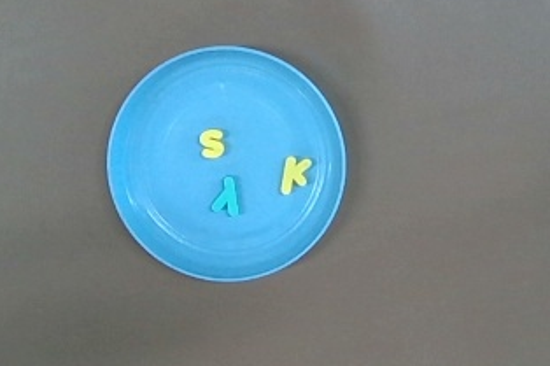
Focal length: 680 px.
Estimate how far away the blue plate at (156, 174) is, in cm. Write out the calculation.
Actual span ≈ 19.8 cm
Edge pixels: (107, 163), (345, 163)
Apparent span = 345 − 107 = 238 px
Distance = focal length × actual span ÷ apparent span = 680 × 19.8 ÷ 238 = 56.6 cm
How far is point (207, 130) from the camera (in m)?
0.578
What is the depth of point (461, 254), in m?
0.601
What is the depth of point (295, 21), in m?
0.575
